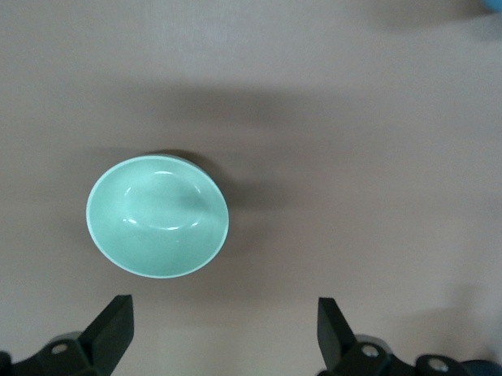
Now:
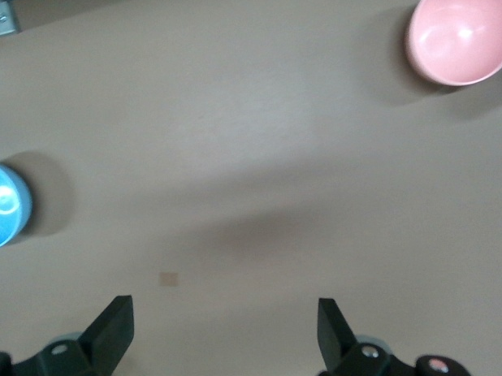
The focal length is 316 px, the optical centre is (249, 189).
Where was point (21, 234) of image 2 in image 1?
out of view
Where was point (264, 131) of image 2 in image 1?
out of view
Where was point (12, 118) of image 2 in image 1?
out of view
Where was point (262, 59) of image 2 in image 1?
out of view
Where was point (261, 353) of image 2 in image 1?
[23, 277]
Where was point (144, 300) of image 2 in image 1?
out of view
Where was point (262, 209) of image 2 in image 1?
[36, 73]
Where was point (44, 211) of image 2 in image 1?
out of view
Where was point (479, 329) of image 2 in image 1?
[306, 304]
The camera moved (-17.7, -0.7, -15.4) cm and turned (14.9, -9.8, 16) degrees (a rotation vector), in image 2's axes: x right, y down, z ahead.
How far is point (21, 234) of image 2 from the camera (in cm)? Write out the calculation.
Same point in image 1: out of view, so can't triangulate
Estimated depth ≈ 49.9 cm
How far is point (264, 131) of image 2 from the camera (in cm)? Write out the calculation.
Same point in image 1: out of view, so can't triangulate
Estimated depth ≈ 47.0 cm
